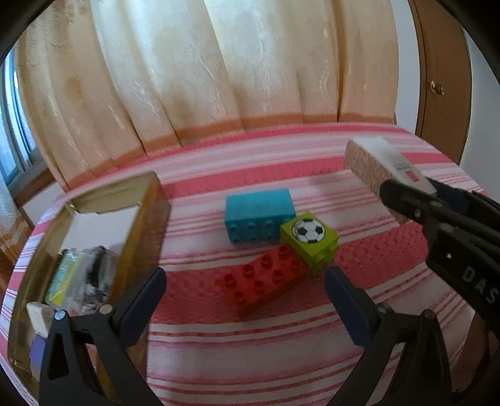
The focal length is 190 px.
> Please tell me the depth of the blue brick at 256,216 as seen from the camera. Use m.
0.164 m
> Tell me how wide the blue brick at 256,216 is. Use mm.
61 mm
